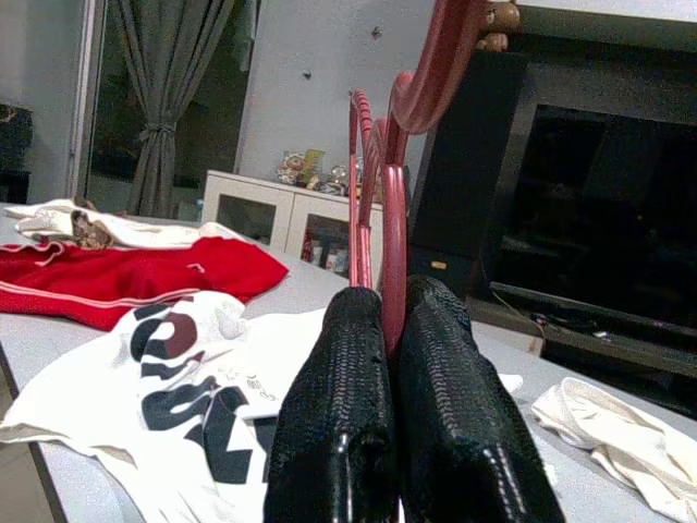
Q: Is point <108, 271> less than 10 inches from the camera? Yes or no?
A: No.
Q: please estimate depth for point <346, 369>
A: About 2.5 inches.
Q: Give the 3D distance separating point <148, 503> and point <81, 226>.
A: About 30.9 inches.
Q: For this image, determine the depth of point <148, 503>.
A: About 10.5 inches.
